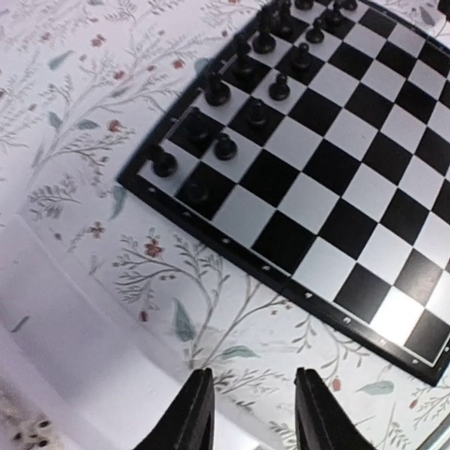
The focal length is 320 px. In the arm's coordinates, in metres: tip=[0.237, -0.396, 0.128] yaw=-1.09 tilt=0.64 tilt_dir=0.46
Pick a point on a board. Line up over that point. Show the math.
Board: pixel (366, 203)
Spot straight below the gripper: (253, 329)
Error right in the image ~ 0.078 m
Error up in the image ~ 0.085 m
Image right, in the arm's axes = (cos(yaw), sin(yaw)) = (cos(-1.09), sin(-1.09)) = (0.462, -0.887)
Image up, in the arm's axes = (-sin(yaw), cos(yaw)) = (0.887, 0.462)
Move = error right * image right + error up * image up = 0.078 * (0.462, -0.887) + 0.085 * (0.887, 0.462) = (0.111, -0.030) m
New position = tip + move = (0.237, -0.396) + (0.111, -0.030) = (0.348, -0.426) m
Distance to move = sqrt(0.111**2 + (-0.030)**2) = 0.115 m
Lined up before the move (within 0.02 m)? 0.115 >= 0.02, so no
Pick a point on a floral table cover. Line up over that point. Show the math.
Floral table cover: pixel (66, 82)
Spot straight below the gripper: (253, 329)
Error right in the image ~ -0.179 m
Error up in the image ~ 0.214 m
Image right, in the arm's axes = (cos(yaw), sin(yaw)) = (cos(-1.09), sin(-1.09)) = (0.462, -0.887)
Image up, in the arm's axes = (-sin(yaw), cos(yaw)) = (0.887, 0.462)
Move = error right * image right + error up * image up = -0.179 * (0.462, -0.887) + 0.214 * (0.887, 0.462) = (0.107, 0.258) m
New position = tip + move = (0.237, -0.396) + (0.107, 0.258) = (0.344, -0.138) m
Distance to move = sqrt(0.107**2 + 0.258**2) = 0.279 m
Lined up before the move (within 0.02 m)? 0.279 >= 0.02, so no
